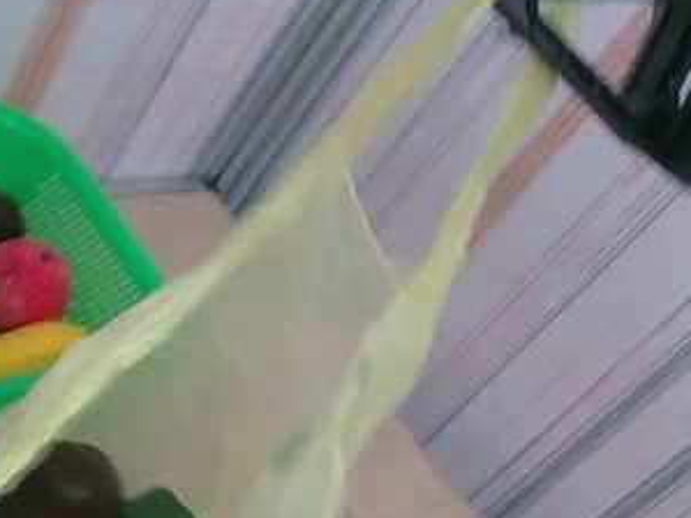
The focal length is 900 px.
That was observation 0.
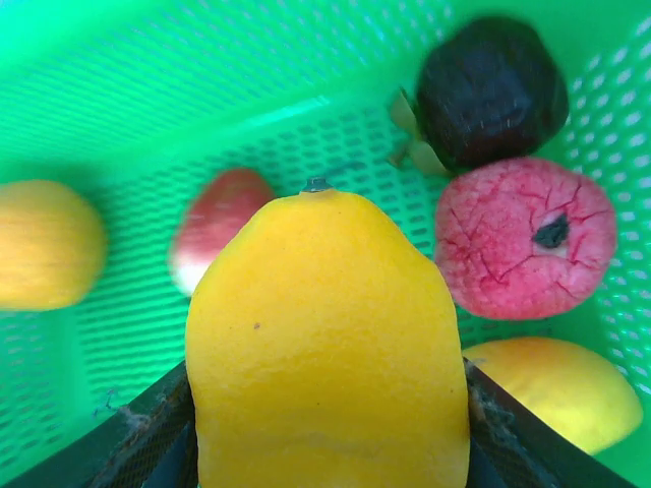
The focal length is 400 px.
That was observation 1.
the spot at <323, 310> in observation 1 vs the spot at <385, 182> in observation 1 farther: The spot at <385, 182> in observation 1
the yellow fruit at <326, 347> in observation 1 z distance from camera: 0.07 m
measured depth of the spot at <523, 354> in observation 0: 0.87 m
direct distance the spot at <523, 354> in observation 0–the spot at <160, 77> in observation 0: 0.44 m
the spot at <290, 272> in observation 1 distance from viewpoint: 0.07 m
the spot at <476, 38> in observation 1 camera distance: 0.15 m
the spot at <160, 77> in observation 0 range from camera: 0.86 m
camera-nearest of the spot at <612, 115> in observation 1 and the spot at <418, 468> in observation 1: The spot at <418, 468> in observation 1
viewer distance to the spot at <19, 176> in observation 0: 0.71 m
